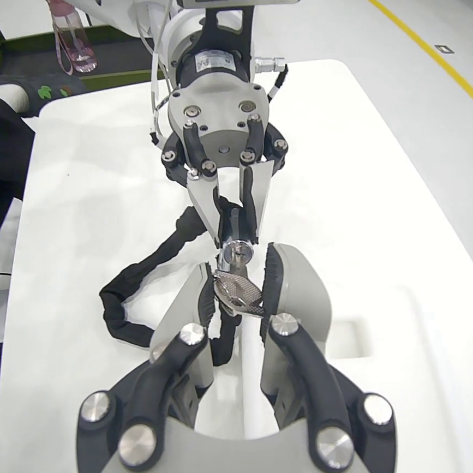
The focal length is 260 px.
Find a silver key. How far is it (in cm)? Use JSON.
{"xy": [237, 297], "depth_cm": 13.6}
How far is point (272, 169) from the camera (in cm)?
17.2
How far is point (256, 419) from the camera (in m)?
0.232
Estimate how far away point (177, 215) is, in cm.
36.1
